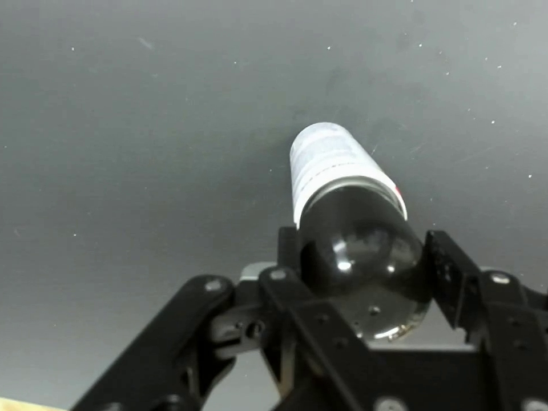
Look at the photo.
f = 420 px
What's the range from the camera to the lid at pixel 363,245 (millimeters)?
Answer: It's 146 millimeters away.
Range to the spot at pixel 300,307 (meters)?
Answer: Around 0.100 meters.
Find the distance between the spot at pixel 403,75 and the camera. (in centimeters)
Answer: 30.5 centimeters from the camera.
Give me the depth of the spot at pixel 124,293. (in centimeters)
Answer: Roughly 37.3 centimeters.
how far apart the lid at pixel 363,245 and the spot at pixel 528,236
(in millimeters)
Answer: It's about 273 millimeters.
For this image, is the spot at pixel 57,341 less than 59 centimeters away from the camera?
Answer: Yep.
